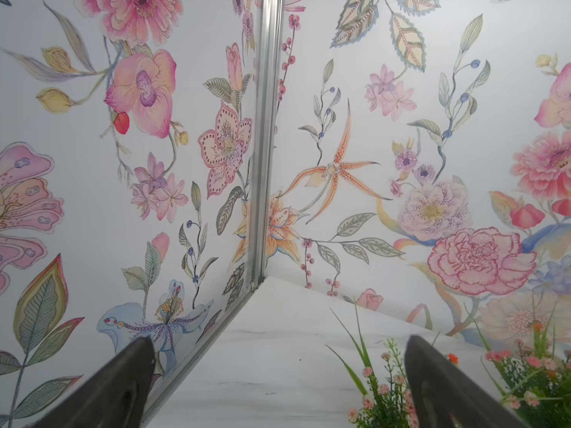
<question>The pink sprigs near (384, 396) to the spot at pixel (360, 298), how far, in metres? No need to be exact. Leave out the unit.</question>
<answer>0.34</answer>
<question>What distance separates the spot at pixel (479, 93) from the camera, in metres? No need to be exact. Leave out the unit.</question>
<answer>0.42</answer>
<question>farther from camera: the spot at pixel (360, 298) or the spot at pixel (135, 31)?</question>
<answer>spot at pixel (360, 298)</answer>
<question>Find out if the spot at pixel (304, 123) is farther than 0.3 m from the camera
(Y/N)</question>
<answer>Y.</answer>
<question>Straight-line distance, the spot at pixel (135, 31) to the spot at pixel (32, 189), in metres? No need to be exact. Leave out the unit.</question>
<answer>0.18</answer>
